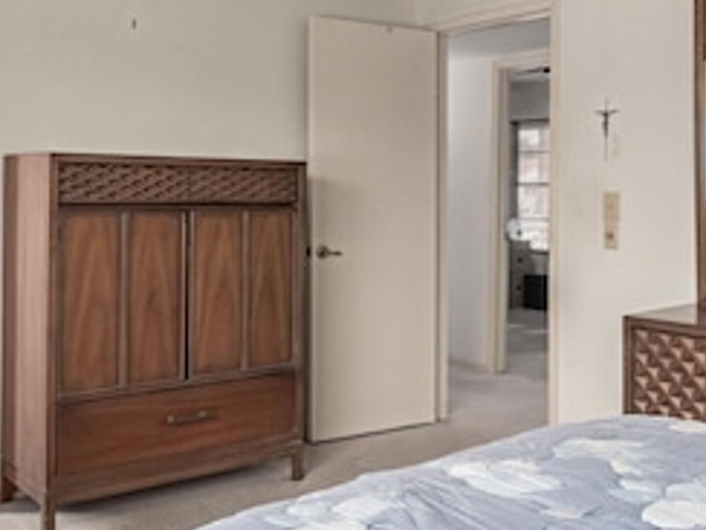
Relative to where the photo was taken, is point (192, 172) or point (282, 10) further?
point (282, 10)

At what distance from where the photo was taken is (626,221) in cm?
395

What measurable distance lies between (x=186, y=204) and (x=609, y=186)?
1837 millimetres

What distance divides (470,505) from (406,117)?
3.38 m

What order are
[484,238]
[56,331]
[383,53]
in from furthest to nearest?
[484,238] > [383,53] > [56,331]

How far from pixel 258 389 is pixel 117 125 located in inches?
50.6

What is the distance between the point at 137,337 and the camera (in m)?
3.47

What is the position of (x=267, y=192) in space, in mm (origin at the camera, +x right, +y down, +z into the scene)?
(-365, -311, 3809)

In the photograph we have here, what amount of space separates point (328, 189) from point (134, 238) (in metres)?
1.31

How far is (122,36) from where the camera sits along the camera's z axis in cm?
388

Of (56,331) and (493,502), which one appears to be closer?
(493,502)

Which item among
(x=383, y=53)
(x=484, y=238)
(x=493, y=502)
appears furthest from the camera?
(x=484, y=238)

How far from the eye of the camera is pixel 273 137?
14.5 ft

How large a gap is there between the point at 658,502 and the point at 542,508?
21cm

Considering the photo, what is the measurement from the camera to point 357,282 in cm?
464

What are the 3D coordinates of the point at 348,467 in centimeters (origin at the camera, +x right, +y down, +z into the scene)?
(-3, 91, 417)

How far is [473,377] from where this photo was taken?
20.4 feet

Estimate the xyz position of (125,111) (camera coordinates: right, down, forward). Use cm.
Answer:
(-100, -67, 390)

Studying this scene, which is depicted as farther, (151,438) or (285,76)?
(285,76)

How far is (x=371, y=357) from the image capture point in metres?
4.71

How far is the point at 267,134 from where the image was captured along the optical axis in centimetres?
439

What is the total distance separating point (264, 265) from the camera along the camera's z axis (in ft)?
12.5

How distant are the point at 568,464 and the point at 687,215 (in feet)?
7.21
